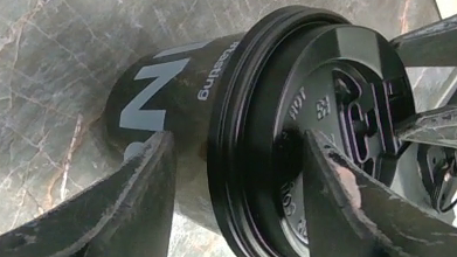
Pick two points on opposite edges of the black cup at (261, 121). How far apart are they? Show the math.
Real size: about 8.1 cm
Opposite edges: (181, 212), (349, 23)
Size in pixels = sqrt((349 - 181)^2 + (212 - 23)^2) = 253 px
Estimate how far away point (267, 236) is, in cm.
14.2
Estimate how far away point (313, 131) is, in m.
0.149
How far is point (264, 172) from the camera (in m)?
0.138
